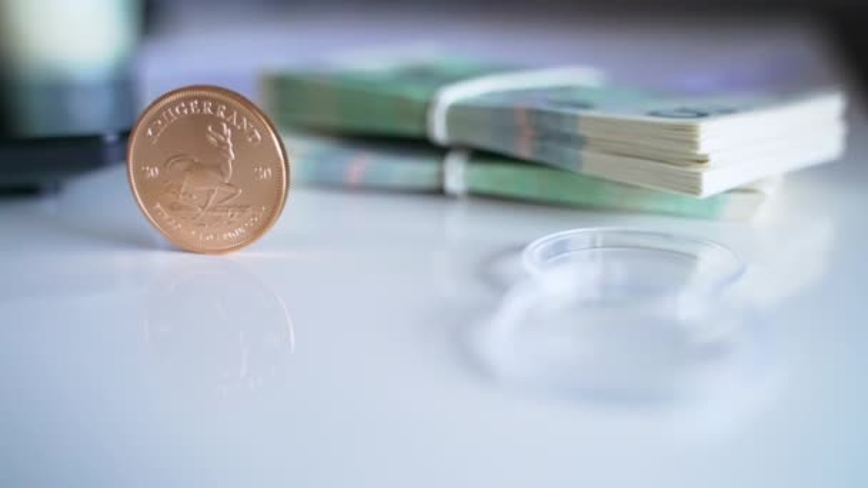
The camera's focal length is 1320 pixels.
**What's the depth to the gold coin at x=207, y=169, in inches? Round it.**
10 in

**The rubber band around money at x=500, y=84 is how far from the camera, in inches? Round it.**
12 in

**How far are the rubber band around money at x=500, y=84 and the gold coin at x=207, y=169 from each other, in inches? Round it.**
3 in

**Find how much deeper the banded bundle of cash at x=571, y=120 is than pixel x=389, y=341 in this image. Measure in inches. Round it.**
2 in

